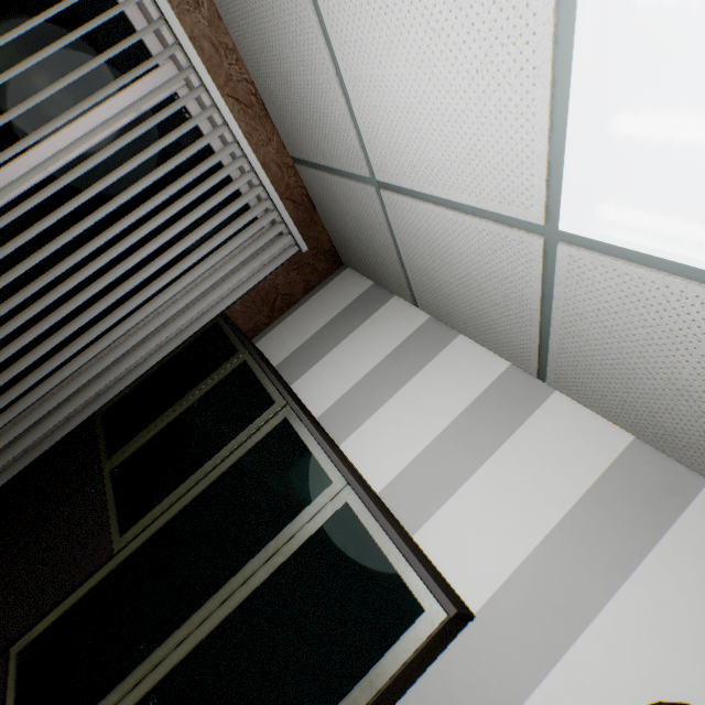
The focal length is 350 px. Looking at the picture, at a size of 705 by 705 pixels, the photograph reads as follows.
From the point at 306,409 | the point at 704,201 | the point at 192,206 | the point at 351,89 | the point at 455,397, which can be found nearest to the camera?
the point at 704,201

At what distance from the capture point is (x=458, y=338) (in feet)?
7.63

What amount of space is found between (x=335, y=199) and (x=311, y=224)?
20.8 inches

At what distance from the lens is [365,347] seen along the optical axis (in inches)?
101

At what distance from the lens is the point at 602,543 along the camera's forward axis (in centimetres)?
146

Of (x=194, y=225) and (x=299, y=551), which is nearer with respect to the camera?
(x=299, y=551)

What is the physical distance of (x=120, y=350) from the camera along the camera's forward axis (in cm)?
240

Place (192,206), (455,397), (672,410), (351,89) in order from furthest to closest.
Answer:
(192,206) → (455,397) → (351,89) → (672,410)

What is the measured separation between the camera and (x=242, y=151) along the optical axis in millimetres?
2252

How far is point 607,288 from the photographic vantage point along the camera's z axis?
1186mm

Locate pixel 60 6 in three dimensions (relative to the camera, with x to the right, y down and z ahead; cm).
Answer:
(-128, -152, 154)

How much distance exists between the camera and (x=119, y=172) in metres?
1.94

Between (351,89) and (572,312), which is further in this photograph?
(351,89)

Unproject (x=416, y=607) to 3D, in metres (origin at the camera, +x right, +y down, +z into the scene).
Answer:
(0.20, 0.80, 1.11)

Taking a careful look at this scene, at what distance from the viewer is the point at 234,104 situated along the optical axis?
2.19 m

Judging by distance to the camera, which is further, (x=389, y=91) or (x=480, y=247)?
(x=480, y=247)

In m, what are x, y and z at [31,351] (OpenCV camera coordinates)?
(-1.97, 0.00, 2.16)

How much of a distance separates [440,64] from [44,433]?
9.90 feet

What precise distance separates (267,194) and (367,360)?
4.51 feet

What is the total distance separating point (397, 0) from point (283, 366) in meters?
2.18

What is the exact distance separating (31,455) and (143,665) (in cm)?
187

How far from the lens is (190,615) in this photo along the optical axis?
4.42 feet

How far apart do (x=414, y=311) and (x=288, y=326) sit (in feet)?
3.63
